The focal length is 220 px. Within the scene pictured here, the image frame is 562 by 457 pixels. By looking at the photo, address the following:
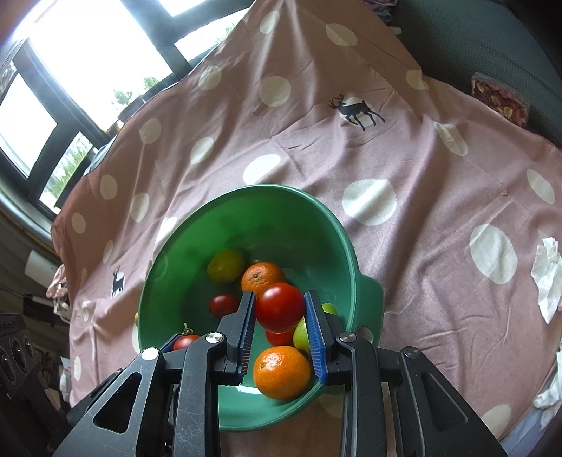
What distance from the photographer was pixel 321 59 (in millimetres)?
287

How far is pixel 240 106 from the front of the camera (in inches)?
15.06

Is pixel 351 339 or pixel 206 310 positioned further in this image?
pixel 206 310

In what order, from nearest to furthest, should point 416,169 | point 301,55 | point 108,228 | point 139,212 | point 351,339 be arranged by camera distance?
point 351,339 → point 416,169 → point 301,55 → point 139,212 → point 108,228

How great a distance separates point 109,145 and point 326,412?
73.4 cm

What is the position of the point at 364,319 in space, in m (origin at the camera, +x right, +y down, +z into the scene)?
(0.044, 0.041, 0.102)

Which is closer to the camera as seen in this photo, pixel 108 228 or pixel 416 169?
pixel 416 169

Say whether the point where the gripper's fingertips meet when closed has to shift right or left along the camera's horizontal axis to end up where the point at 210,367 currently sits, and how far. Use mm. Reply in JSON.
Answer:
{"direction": "left", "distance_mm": 25}

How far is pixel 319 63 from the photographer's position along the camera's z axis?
0.292 m

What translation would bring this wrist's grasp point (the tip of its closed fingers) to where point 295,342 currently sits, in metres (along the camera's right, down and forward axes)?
(0.010, 0.042, 0.025)

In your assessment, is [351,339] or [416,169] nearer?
[351,339]

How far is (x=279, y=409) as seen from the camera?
11.9 centimetres

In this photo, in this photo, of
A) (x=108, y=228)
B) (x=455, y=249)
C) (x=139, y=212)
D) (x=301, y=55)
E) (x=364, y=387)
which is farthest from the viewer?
(x=108, y=228)

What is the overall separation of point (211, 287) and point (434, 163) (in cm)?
30.4

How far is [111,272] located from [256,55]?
589mm

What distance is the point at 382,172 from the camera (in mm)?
237

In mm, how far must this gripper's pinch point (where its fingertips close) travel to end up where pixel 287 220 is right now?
92

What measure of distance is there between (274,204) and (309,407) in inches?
7.03

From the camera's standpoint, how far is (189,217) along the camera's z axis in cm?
21.0

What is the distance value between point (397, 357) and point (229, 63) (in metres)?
0.553

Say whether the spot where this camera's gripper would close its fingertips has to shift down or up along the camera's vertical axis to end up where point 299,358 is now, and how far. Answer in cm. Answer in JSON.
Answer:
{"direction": "down", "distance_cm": 5.0}

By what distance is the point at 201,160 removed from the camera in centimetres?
39.1

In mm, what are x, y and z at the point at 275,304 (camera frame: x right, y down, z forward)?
(-3, 31, 106)

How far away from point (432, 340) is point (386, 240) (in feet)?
0.320

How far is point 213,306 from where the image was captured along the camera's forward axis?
20.8 cm

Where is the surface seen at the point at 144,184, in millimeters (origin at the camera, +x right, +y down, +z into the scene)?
(-316, -134, 422)

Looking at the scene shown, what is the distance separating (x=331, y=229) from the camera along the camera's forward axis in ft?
0.468
